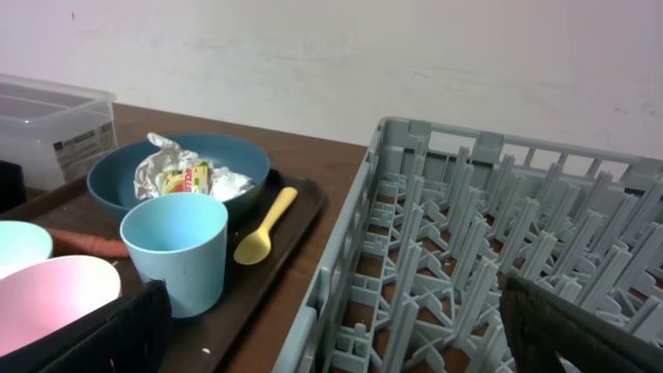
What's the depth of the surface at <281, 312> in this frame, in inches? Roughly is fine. 12
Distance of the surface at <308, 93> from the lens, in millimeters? 608
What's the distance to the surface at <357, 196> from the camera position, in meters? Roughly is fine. 0.28
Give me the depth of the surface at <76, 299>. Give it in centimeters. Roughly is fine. 22
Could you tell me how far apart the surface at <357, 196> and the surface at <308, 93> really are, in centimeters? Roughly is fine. 37
